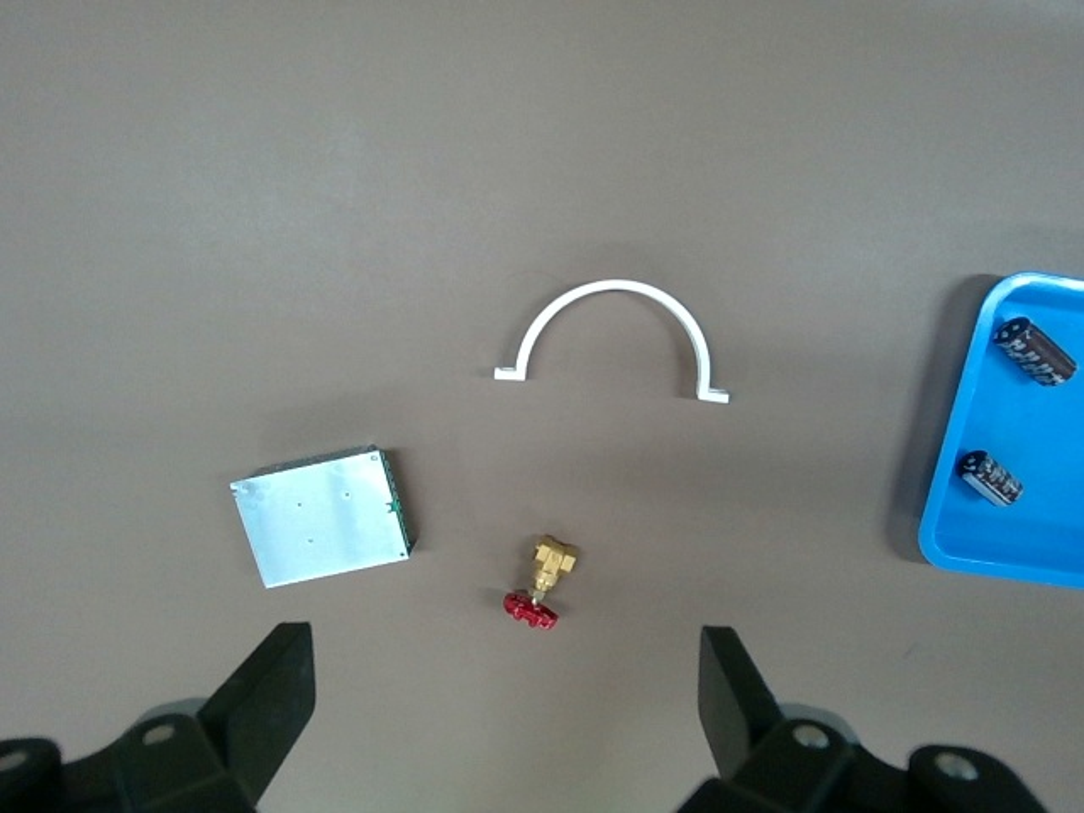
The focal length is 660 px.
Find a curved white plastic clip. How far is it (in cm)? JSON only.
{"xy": [505, 373], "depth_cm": 54.3}
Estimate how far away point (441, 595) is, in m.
0.61
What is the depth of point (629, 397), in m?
0.57
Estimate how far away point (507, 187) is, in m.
0.54
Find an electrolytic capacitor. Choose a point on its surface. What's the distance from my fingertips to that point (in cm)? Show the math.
Where the fingertips would meet: pixel (506, 661), depth: about 16.4 cm
Electrolytic capacitor: pixel (979, 470), depth: about 56.4 cm
Forward = object depth - fingertip depth = 56.4 - 16.4 = 40.0 cm
Right of the fingertips: about 38.5 cm
Down from the fingertips: about -1.3 cm
Total distance = sqrt(forward^2 + right^2 + down^2) = sqrt(40.0^2 + 38.5^2 + (-1.3)^2) = 55.5 cm
